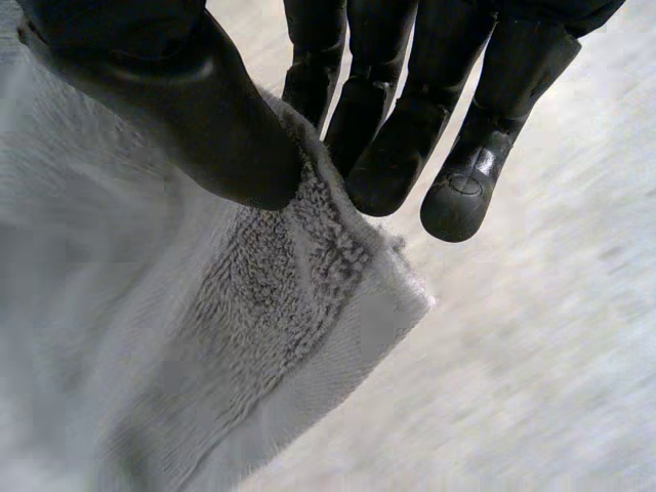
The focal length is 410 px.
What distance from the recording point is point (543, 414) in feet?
1.565

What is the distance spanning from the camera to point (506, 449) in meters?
0.475

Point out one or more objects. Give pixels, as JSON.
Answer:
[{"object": "towel", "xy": [204, 339]}]

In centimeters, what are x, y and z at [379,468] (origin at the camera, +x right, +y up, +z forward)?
(6.7, -27.5, 48.7)

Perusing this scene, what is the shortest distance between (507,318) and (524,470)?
6.95 inches

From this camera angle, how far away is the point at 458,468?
478 millimetres

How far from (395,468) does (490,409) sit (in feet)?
0.446

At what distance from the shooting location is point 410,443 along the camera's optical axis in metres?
0.489

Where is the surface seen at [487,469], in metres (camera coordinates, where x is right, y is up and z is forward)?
(0.193, -0.269, 0.474)

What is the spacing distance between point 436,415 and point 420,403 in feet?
0.075

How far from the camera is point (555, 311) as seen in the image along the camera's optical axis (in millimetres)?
498

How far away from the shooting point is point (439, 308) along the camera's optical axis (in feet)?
1.695

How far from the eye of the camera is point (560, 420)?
0.473 meters

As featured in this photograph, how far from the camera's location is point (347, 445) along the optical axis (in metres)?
0.496

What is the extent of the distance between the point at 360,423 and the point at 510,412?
0.597ft
